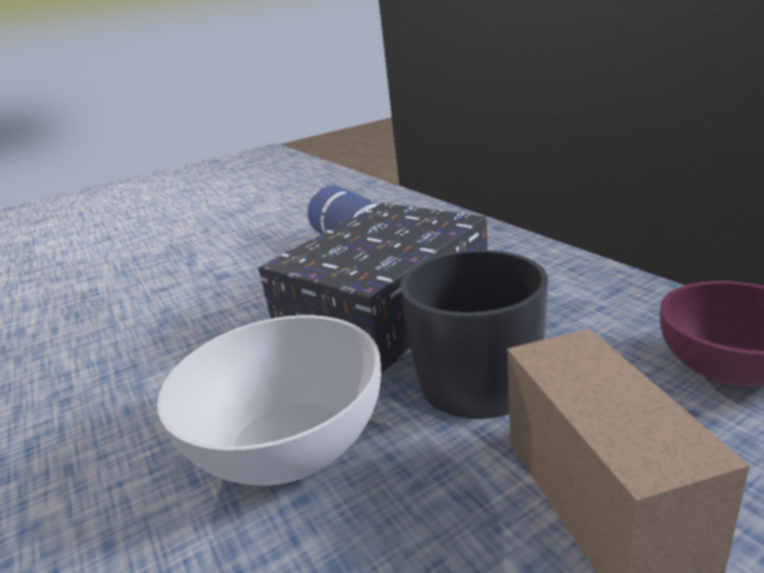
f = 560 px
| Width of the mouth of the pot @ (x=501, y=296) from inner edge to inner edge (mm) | 94 |
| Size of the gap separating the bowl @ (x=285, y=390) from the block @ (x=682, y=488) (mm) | 80 |
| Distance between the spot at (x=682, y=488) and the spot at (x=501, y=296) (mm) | 225 |
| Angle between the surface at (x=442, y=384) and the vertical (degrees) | 5 |
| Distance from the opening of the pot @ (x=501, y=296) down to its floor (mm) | 85 |
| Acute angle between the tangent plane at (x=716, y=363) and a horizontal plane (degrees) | 79 |
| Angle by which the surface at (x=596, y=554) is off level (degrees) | 90 |
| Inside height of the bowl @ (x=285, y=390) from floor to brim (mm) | 57 |
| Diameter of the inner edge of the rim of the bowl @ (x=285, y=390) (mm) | 137 |
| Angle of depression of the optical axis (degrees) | 27 |
